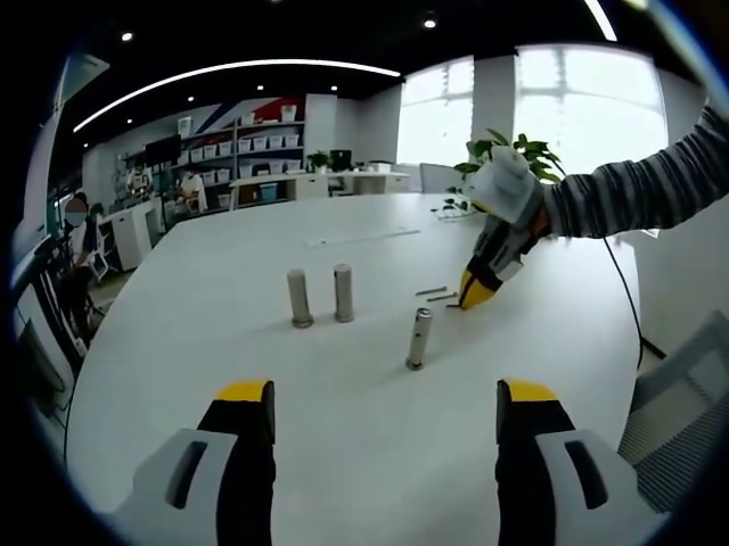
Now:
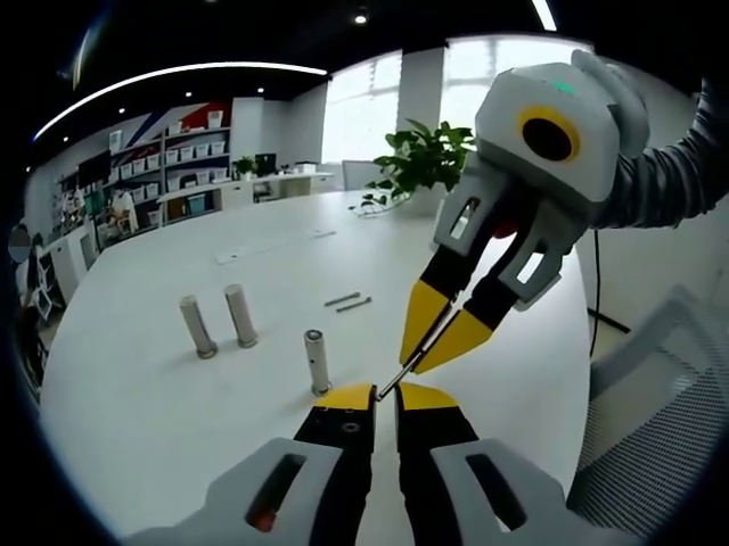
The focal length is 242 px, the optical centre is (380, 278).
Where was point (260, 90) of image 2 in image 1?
[333, 88]
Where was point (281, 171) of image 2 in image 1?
[356, 168]
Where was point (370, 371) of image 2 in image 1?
[458, 354]
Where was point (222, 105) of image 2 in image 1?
[295, 100]
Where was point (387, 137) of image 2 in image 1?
[468, 144]
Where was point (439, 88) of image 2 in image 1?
[511, 96]
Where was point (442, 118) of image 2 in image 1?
[517, 129]
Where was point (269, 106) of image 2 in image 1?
[343, 104]
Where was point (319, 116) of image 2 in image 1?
[394, 117]
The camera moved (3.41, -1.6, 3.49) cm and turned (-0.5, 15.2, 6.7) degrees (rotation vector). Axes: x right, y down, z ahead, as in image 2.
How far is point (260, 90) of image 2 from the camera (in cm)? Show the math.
In image 1: (333, 88)
Lens distortion: too large to triangulate
Depth by eye ≈ 372.9 cm
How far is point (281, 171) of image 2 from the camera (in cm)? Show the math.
In image 1: (356, 168)
Lens distortion: too large to triangulate
Depth by eye ≈ 344.8 cm
